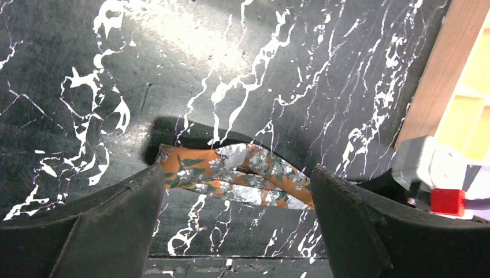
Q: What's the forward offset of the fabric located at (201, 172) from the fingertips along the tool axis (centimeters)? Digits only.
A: 4.9
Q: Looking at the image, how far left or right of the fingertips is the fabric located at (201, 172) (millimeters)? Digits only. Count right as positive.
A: -35
